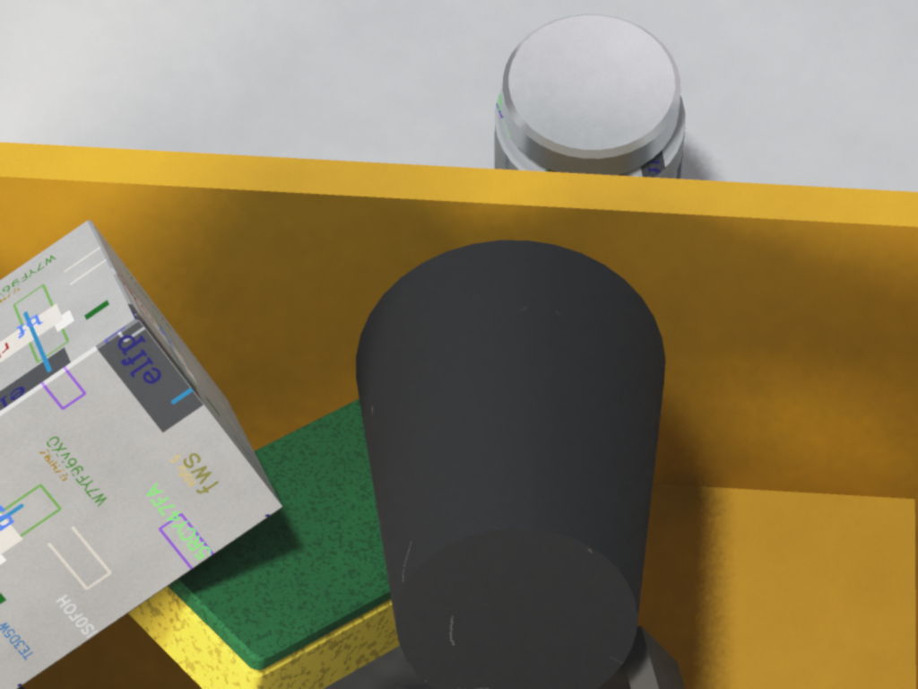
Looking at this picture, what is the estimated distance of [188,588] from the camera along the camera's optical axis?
0.89m

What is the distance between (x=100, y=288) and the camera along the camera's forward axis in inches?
33.27

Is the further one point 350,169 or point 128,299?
point 350,169

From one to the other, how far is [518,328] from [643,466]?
51 millimetres

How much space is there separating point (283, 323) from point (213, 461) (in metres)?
0.15

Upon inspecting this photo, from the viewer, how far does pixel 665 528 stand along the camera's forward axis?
105.7 cm

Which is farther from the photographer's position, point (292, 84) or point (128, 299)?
point (292, 84)

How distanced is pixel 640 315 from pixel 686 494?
188 mm

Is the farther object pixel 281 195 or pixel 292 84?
pixel 292 84

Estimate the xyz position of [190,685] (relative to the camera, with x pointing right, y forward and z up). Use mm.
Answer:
(-89, 1028, -113)

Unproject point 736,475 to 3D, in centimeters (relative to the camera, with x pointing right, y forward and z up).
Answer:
(9.5, 105.8, -4.5)

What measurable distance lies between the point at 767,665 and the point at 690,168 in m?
0.20

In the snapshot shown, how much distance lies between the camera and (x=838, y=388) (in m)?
1.00

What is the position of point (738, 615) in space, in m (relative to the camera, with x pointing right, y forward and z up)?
(0.094, 1.040, -0.091)

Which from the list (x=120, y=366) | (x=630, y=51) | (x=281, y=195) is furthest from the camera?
(x=630, y=51)

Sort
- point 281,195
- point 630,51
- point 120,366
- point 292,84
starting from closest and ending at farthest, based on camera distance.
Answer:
point 120,366
point 281,195
point 630,51
point 292,84

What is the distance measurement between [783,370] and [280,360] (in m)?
0.16

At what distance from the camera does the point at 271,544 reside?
0.90m

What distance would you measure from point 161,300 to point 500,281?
159 mm

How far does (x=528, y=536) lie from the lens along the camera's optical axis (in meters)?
0.80

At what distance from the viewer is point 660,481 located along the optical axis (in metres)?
1.06

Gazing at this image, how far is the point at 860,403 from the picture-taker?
1011mm

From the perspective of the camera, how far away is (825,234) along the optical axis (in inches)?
36.53
